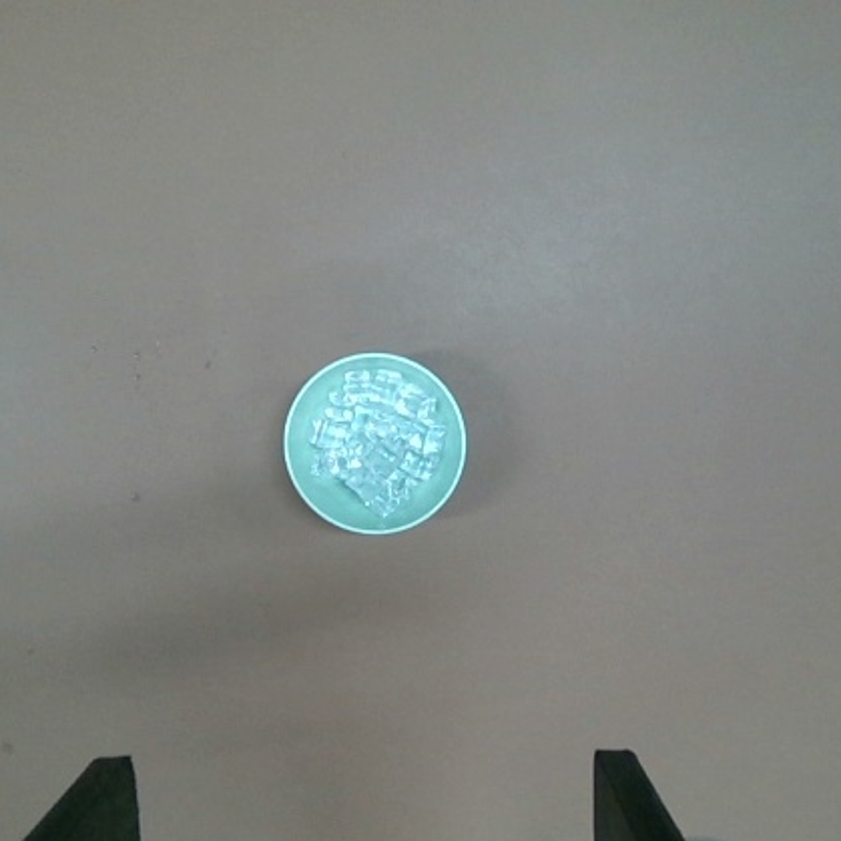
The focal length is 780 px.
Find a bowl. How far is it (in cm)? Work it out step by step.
Position in the image: (298, 472)
Edge pixels: (284, 444), (466, 444)
Size in the image = 466 - 284 = 182 px
Physical size ≈ 13.6 cm
Depth = focal length × physical size / size in the image = 780 × 13.6 / 182 = 58.3 cm
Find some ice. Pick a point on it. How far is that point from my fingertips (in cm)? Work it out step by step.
Where the fingertips would meet: pixel (366, 767), depth ≈ 16.4 cm
Ice: pixel (374, 442), depth ≈ 59.3 cm
Ahead = object depth - fingertip depth = 59.3 - 16.4 = 42.9 cm
Right of the fingertips ≈ -2.2 cm
Down from the fingertips ≈ -9.2 cm
Distance = √(ahead² + right² + down²) = √(42.9² + (-2.2)² + (-9.2)²) = 43.9 cm
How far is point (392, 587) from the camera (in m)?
0.641
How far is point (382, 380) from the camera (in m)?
0.585
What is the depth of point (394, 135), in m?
0.581
